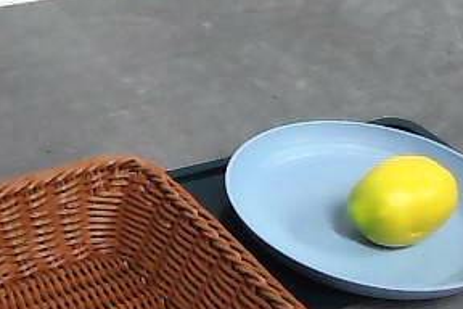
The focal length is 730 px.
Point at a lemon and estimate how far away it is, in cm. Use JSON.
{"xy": [407, 197], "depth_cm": 47.3}
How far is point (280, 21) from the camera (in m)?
0.809
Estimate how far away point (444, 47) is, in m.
0.777
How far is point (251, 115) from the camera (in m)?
0.650
